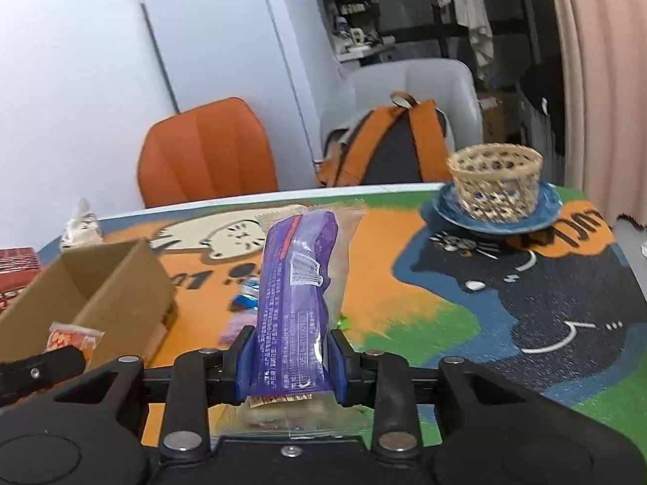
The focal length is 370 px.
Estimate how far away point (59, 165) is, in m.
0.91
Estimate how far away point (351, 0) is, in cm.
258.8
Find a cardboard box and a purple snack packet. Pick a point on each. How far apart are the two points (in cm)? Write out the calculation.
Cardboard box: at (115, 290), depth: about 30.9 cm
Purple snack packet: at (298, 248), depth: about 15.5 cm
Gap in the image plane: about 16.9 cm
Depth gap = 30.9 - 15.5 = 15.4 cm
Total distance = sqrt(gap in the image plane^2 + depth gap^2) = sqrt(16.9^2 + 15.4^2) = 22.9 cm
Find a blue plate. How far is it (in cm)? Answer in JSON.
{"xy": [448, 208], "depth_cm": 39.9}
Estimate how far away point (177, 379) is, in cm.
8.0
